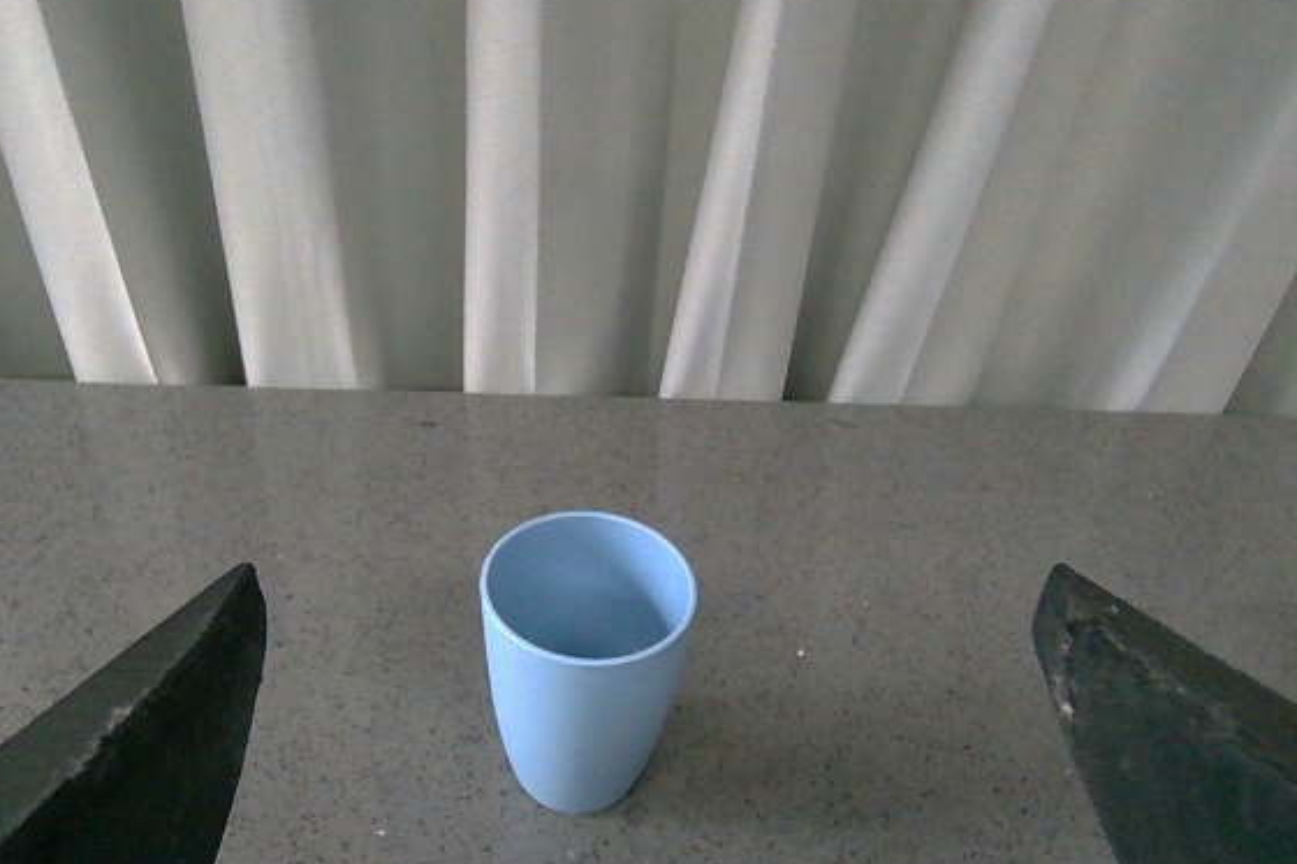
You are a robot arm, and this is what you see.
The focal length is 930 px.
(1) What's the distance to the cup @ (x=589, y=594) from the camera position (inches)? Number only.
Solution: 15.1
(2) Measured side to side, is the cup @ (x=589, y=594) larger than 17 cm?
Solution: no
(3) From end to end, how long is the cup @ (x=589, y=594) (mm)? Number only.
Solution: 118
